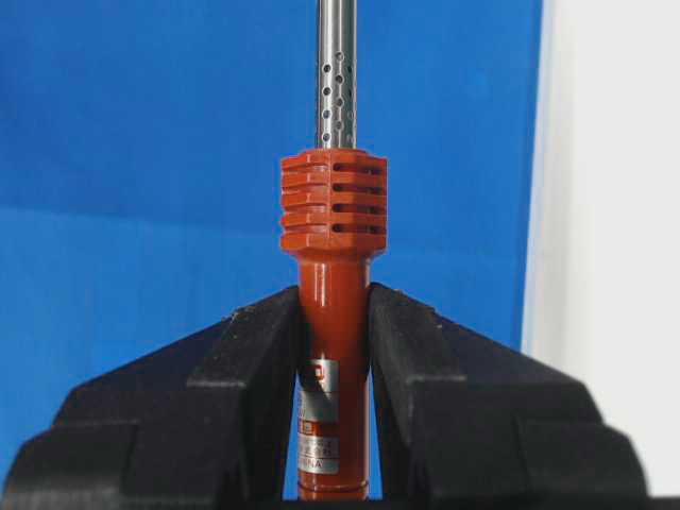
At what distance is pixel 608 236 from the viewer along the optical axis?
0.32 m

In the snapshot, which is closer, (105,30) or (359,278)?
(359,278)

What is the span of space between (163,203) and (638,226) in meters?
0.21

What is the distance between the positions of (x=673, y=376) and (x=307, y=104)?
0.20 meters

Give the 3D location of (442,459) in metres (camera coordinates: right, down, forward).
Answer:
(0.011, 0.020, 0.071)

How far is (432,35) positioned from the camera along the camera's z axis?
334mm

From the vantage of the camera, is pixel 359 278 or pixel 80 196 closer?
pixel 359 278

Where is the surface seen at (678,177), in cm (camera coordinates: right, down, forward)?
(14.7, -3.7, 29.6)

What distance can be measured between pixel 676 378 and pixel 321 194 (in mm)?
217

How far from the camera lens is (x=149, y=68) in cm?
31.4

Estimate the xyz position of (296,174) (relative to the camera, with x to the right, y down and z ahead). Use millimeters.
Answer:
(-8, -20, 151)

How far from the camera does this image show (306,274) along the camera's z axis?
0.15m

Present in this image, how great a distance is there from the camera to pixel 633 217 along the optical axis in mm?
308

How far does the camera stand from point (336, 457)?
14.4 cm

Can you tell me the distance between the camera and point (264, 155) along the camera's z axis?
1.049ft

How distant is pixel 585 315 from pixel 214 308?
17.7cm

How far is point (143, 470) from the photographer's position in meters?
0.07

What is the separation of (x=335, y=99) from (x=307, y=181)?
21 millimetres

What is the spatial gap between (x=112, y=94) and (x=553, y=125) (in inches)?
8.41

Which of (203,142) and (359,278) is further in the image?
(203,142)

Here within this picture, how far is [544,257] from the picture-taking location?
352mm
